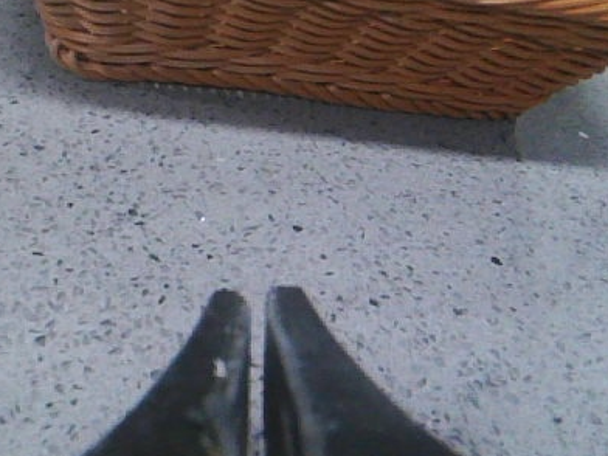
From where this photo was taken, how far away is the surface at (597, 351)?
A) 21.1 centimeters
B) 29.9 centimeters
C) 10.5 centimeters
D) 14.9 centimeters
A
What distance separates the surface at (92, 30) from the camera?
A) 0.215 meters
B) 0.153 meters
A
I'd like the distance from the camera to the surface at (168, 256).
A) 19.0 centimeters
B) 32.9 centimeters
A
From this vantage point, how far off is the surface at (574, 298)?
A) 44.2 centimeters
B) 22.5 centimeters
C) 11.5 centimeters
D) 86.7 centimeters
B
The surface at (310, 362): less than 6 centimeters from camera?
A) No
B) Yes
A
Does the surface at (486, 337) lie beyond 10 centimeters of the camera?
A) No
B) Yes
B
